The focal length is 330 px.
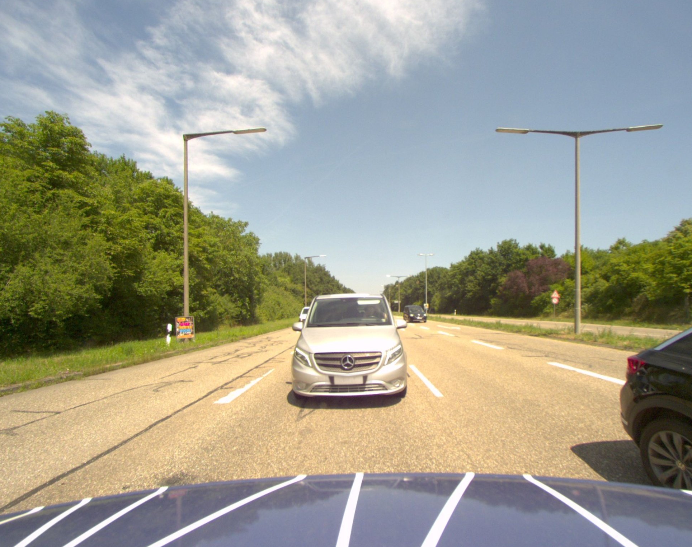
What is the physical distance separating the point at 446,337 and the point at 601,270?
32694 millimetres

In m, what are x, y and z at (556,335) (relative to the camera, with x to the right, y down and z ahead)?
(9.48, 2.78, 14.01)

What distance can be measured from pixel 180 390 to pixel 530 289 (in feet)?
157

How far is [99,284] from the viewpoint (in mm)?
12650

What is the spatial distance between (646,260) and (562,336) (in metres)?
23.2

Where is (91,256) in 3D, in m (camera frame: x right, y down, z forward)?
(-9.00, -0.53, 12.18)

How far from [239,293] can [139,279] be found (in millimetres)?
17053

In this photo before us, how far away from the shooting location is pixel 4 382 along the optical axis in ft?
23.4

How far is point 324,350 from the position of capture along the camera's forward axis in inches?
194

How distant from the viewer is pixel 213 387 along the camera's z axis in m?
7.06

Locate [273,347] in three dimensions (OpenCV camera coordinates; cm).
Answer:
(-319, 332, 1441)

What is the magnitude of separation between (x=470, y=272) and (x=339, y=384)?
6433cm

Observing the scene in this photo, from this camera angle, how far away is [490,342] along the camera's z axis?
14.2 metres

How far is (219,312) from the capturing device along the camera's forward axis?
89.9ft

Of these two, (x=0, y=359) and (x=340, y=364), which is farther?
(x=0, y=359)

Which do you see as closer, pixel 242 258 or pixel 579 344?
pixel 579 344

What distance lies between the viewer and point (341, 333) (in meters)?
5.58

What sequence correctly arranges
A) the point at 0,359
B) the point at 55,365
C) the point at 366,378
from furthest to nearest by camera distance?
the point at 0,359 > the point at 55,365 > the point at 366,378

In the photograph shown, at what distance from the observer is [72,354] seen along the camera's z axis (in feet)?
41.4

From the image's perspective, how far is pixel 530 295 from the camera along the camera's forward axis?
43999 millimetres

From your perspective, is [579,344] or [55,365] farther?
[579,344]

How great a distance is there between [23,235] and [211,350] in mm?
6743

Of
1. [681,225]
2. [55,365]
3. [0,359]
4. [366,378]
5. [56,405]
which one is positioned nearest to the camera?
[366,378]
